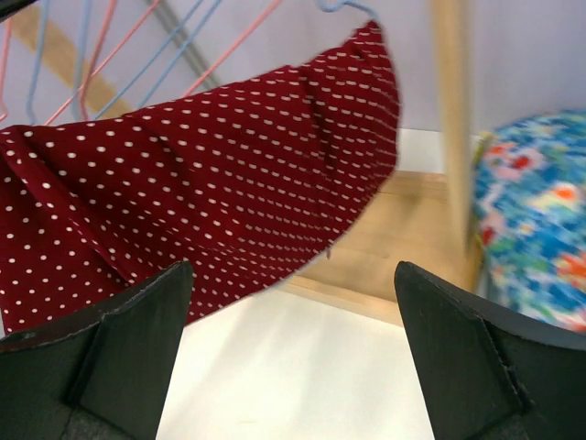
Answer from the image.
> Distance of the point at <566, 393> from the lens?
2.2 inches, roughly.
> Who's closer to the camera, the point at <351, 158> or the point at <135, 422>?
The point at <135, 422> sits closer.
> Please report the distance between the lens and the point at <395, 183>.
Maybe 23.9 inches.
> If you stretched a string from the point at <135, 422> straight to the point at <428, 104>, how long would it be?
Around 25.9 inches, point to point.
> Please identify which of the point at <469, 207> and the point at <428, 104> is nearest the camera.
Closer: the point at <469, 207>
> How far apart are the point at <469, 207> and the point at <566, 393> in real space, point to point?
Around 14.4 inches, point to point.
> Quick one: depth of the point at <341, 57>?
Maybe 12.8 inches.
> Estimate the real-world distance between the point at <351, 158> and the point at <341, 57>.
Just about 3.6 inches.
